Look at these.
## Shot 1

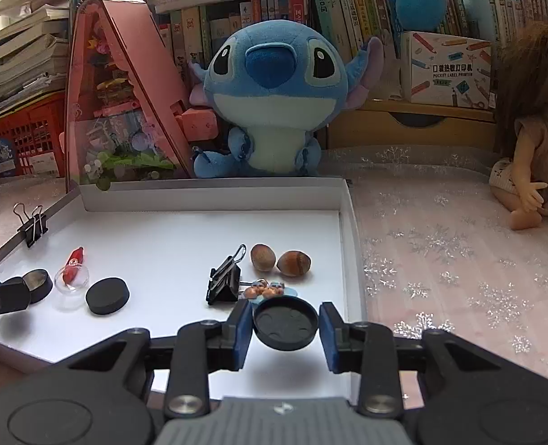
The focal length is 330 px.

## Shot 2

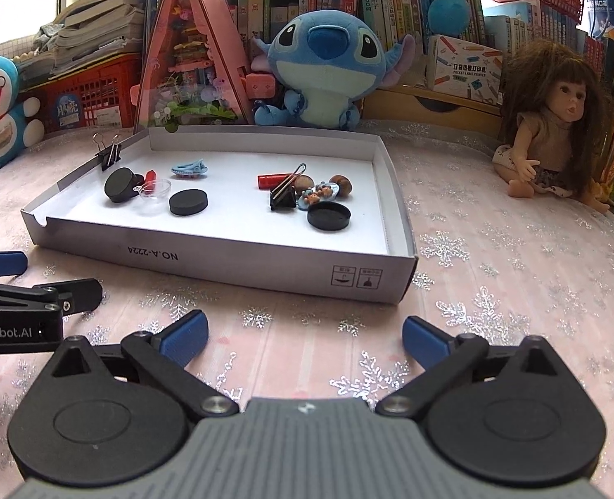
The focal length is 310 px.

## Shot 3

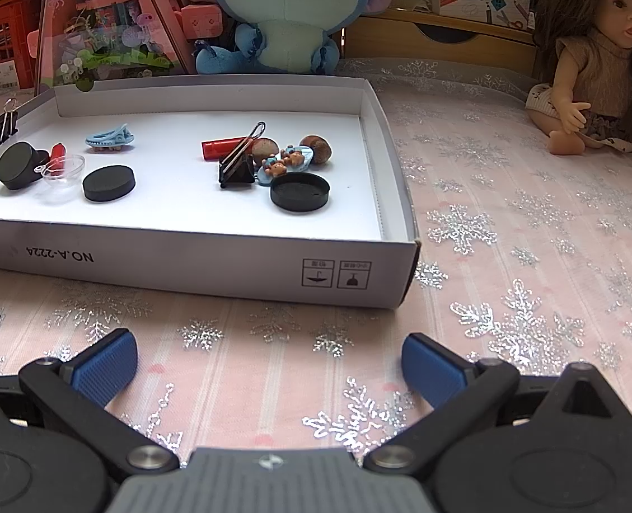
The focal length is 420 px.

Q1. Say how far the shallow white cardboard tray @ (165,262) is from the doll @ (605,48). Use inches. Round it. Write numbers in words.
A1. Seventeen inches.

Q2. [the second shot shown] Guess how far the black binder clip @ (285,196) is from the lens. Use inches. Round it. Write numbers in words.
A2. Nine inches.

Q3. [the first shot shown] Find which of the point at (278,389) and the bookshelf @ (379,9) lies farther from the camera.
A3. The bookshelf @ (379,9).

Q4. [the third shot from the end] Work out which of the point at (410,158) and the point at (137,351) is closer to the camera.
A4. The point at (137,351).

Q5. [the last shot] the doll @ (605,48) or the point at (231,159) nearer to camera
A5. The point at (231,159).

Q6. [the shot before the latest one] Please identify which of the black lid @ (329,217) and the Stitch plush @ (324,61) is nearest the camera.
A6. The black lid.

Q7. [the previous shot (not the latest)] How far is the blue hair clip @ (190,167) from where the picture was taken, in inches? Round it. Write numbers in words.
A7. Eleven inches.

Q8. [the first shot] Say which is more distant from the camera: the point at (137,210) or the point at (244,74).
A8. The point at (137,210).

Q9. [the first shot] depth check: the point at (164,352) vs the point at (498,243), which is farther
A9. The point at (498,243).

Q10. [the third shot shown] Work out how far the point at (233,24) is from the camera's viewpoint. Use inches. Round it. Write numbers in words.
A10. Fourteen inches.

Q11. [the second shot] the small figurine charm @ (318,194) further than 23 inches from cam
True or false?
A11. False.

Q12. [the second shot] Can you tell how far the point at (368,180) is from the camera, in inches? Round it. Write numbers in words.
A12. Twelve inches.

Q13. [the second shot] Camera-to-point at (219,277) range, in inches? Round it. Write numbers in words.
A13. Seven inches.

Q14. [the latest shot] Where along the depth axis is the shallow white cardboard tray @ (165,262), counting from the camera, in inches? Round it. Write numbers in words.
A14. Six inches.

